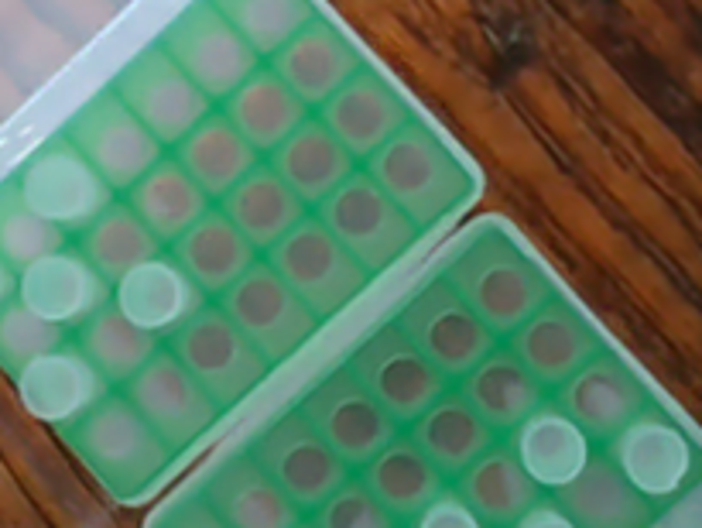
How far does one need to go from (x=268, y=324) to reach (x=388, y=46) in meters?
0.166

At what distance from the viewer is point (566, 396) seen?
0.385 meters

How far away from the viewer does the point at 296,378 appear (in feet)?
1.263

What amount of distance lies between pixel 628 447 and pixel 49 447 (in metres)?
0.228

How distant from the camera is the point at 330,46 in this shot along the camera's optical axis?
15.18 inches

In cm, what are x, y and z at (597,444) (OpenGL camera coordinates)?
(6.1, -4.4, -38.3)

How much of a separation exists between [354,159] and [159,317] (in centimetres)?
6.2

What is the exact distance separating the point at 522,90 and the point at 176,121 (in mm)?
168

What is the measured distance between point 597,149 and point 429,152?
0.149m

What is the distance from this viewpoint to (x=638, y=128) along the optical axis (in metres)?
0.518

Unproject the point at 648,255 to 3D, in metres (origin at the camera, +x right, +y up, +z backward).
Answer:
(0.099, 0.003, -0.520)

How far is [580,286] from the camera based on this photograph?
0.521 meters

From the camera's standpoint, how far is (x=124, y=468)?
1.257ft

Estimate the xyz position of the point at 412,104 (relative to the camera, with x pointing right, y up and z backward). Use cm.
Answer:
(1.5, 4.0, -38.6)

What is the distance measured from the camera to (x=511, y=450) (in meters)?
0.383

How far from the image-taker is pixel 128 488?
1.259 feet

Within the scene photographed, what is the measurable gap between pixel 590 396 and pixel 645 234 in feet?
0.481

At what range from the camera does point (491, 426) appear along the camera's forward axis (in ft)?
1.258
